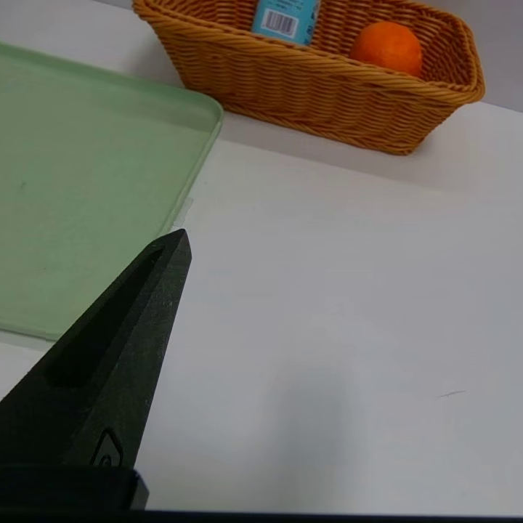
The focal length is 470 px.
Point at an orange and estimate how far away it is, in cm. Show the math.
Position in the image: (387, 48)
Endpoints: (357, 36), (421, 54)
Span in the image = √((421 − 357)² + (54 − 36)²) = 66 px
Physical span ≈ 6.2 cm
Distance = focal length × physical span / span in the image = 470 × 6.2 / 66 = 44.2 cm
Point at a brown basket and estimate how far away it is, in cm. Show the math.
Position in the image: (297, 86)
Endpoints: (181, 77), (482, 77)
Span in the image = 482 − 181 = 301 px
Physical span ≈ 26.7 cm
Distance = focal length × physical span / span in the image = 470 × 26.7 / 301 = 41.7 cm
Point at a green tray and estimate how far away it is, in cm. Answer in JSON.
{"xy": [32, 151], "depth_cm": 35.0}
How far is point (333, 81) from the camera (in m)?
0.388
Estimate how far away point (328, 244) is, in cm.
35.6
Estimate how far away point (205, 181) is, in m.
0.374
